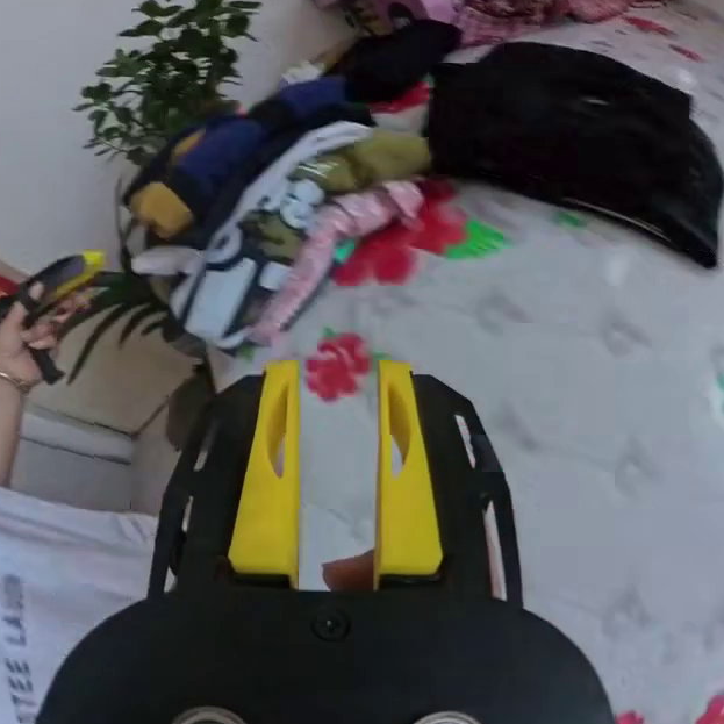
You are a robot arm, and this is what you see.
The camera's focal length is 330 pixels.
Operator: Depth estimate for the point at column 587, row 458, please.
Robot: 23.4 cm.
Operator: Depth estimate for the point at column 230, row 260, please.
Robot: 31.8 cm.
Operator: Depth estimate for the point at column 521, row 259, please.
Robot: 32.2 cm.
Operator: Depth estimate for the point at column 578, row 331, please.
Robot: 27.3 cm.
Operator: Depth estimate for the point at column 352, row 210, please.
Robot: 36.8 cm.
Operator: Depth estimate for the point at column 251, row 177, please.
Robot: 28.5 cm.
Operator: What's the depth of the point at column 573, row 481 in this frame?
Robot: 23.2 cm.
